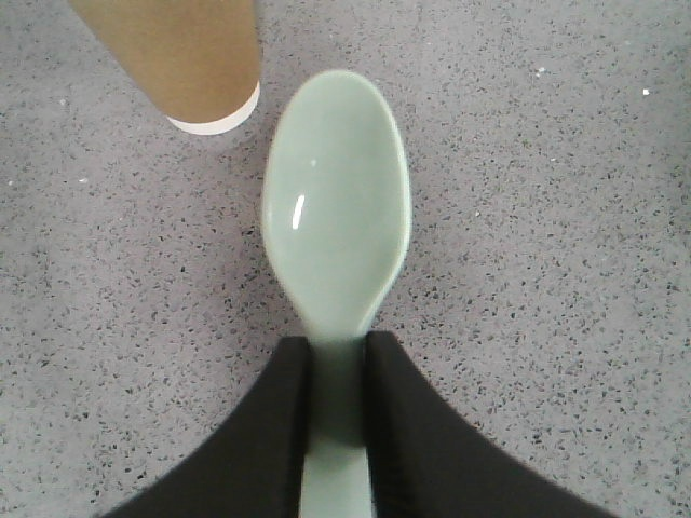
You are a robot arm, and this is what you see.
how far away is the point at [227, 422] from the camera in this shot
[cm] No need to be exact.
8 centimetres
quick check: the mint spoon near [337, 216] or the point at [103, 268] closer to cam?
the mint spoon near [337, 216]
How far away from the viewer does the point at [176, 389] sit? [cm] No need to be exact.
25 centimetres
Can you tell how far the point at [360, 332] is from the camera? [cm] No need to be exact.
11 centimetres
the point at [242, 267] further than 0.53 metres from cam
no
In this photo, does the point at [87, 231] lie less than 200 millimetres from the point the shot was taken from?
no
